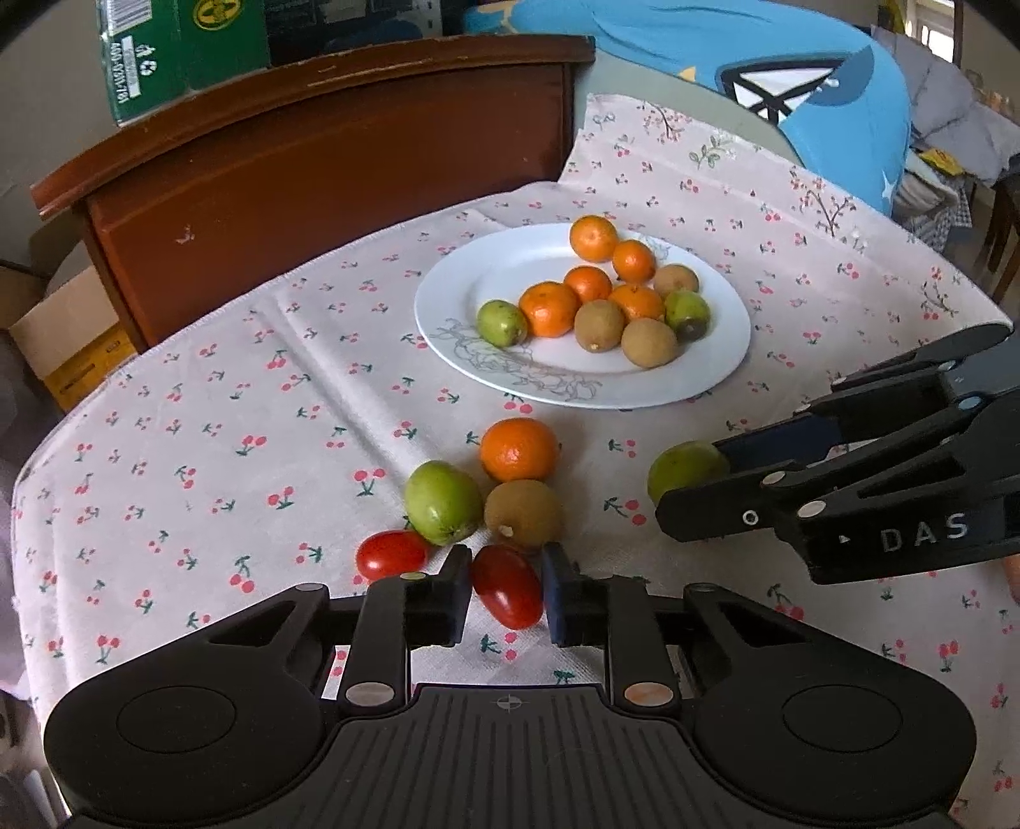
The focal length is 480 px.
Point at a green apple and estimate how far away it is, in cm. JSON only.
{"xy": [444, 502], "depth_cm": 17.1}
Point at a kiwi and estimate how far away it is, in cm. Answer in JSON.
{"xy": [523, 514], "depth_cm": 16.9}
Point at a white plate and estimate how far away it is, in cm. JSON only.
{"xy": [714, 374], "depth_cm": 23.0}
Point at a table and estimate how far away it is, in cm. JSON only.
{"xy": [192, 409], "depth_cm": 24.4}
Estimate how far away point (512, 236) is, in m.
0.336
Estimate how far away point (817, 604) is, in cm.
15.4
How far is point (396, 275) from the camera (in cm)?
32.5
